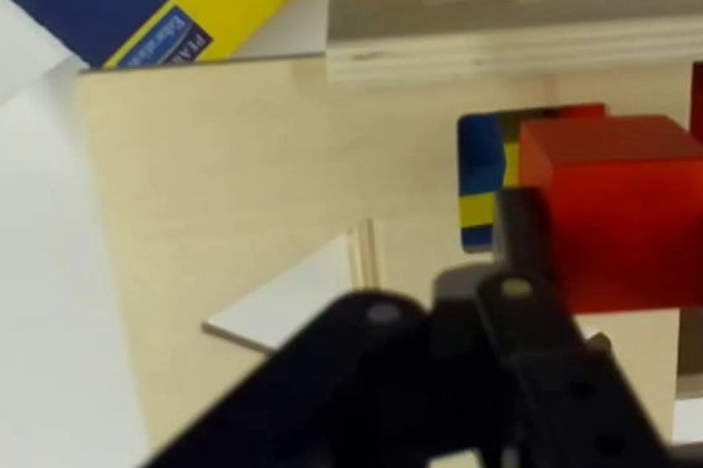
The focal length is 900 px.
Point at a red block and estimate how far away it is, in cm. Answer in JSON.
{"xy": [622, 170], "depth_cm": 15.4}
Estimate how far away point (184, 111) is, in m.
0.193
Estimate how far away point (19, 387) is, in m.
0.363
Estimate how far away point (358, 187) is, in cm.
20.3
